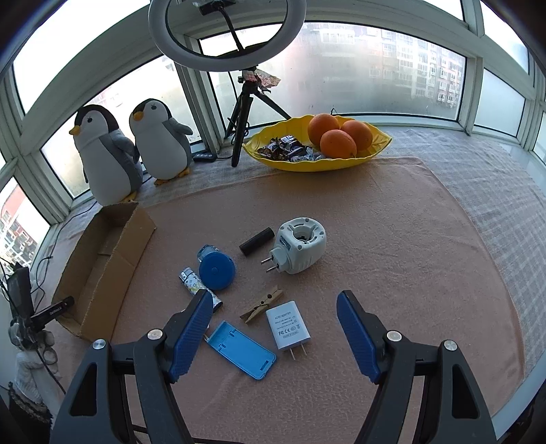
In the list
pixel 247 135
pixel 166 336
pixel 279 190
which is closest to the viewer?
pixel 166 336

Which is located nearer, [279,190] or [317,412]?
[317,412]

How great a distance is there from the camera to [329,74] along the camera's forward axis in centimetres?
41.9

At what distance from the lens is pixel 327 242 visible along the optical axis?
29.0 centimetres

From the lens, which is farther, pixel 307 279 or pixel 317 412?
pixel 307 279

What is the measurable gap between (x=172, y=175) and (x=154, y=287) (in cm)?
29.7

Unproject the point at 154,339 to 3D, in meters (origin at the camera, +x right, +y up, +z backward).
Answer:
(-0.049, -0.041, -0.068)

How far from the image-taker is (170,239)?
0.344m

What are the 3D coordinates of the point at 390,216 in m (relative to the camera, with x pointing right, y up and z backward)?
(0.185, 0.034, -0.299)

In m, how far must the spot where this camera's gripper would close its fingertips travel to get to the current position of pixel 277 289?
0.133

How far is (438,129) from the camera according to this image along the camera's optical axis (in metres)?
0.485

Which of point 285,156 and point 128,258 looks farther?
point 285,156

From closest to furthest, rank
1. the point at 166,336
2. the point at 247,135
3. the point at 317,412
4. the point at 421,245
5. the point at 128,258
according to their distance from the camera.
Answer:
the point at 166,336 → the point at 317,412 → the point at 421,245 → the point at 128,258 → the point at 247,135

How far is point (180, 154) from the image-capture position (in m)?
0.436

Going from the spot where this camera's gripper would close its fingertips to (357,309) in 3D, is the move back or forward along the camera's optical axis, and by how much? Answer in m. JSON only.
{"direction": "back", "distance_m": 0.038}

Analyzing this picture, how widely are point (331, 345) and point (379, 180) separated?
0.303 meters

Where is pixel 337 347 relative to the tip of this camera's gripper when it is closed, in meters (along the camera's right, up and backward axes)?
(0.069, -0.084, -0.074)

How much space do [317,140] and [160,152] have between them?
1.171 feet

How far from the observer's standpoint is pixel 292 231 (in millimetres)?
254

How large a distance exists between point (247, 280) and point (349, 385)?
18.2 centimetres

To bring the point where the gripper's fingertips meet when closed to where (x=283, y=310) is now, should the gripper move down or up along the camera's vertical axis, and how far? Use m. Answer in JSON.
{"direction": "down", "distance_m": 0.043}

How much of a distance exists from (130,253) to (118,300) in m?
0.083

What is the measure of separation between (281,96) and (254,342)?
0.547m

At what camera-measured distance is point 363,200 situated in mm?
328

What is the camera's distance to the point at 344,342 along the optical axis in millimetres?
205

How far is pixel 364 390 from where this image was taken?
165 mm

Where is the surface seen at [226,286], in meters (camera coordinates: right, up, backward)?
(-0.062, -0.064, -0.265)
